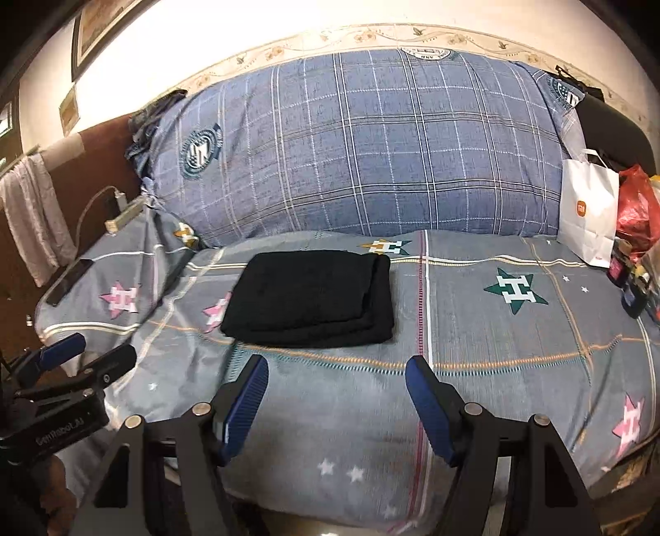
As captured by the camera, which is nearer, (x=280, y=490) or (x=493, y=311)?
(x=280, y=490)

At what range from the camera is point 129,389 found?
28.9 centimetres

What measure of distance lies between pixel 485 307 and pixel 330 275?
8.54 inches

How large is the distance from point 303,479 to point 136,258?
0.58 m

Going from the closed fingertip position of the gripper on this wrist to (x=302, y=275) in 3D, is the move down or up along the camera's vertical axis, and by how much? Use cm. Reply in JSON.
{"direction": "up", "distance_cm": 5.6}

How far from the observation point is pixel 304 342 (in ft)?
0.95

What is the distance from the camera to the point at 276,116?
1.550ft

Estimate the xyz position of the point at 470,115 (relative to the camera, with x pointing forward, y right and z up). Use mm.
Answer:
(390, 296, 378)

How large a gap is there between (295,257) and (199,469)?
32.3cm

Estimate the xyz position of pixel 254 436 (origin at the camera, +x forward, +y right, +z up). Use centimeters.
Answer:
(23.4, -8.7, -15.9)

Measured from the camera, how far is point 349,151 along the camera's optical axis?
1.572ft

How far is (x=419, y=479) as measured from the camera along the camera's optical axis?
0.18 metres

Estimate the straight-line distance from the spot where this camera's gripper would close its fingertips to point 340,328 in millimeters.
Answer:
150

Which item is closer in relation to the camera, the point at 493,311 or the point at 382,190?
the point at 493,311

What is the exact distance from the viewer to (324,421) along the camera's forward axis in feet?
0.78

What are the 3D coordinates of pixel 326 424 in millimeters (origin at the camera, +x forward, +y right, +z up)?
(236, -7, -138)

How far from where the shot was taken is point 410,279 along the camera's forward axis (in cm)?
37.0

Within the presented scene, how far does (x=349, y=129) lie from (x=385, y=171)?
0.12 m

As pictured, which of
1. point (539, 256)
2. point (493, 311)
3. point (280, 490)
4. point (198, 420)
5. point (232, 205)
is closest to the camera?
point (198, 420)

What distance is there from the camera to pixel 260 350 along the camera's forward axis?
31.4 cm

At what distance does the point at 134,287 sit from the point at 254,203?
1.127 feet

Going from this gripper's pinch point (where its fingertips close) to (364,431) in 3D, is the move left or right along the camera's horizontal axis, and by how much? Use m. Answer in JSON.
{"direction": "right", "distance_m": 0.029}

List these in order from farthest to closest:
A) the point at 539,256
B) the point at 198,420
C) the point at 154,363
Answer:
the point at 539,256
the point at 154,363
the point at 198,420

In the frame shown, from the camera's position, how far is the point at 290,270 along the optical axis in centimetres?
34.2

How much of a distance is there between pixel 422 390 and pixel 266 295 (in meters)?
0.26

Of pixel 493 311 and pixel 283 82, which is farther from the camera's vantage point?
pixel 283 82

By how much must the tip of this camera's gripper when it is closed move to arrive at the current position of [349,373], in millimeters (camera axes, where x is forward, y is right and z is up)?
(144, 16, -57)
